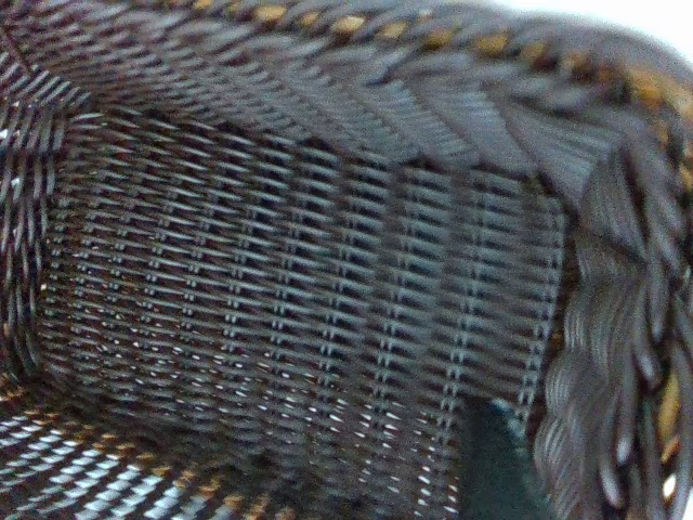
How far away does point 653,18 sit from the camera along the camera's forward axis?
0.222m
